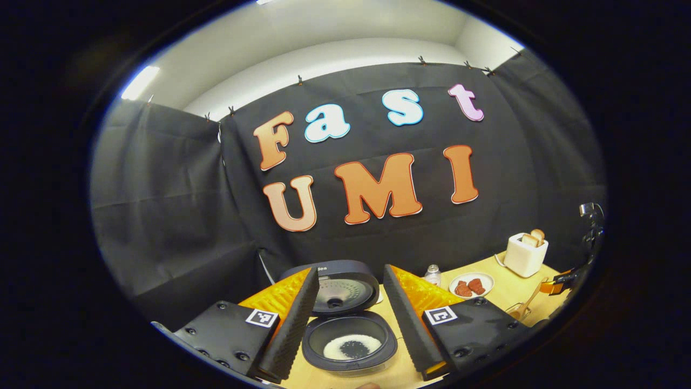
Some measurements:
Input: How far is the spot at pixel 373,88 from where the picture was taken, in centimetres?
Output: 71.8 cm.
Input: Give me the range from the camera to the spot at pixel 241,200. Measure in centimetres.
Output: 97.1 cm.
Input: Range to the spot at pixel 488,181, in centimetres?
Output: 54.5 cm.
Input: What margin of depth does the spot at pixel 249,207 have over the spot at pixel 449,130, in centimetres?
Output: 37.7 cm.
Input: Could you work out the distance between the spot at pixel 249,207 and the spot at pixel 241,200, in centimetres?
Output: 7.9 cm.
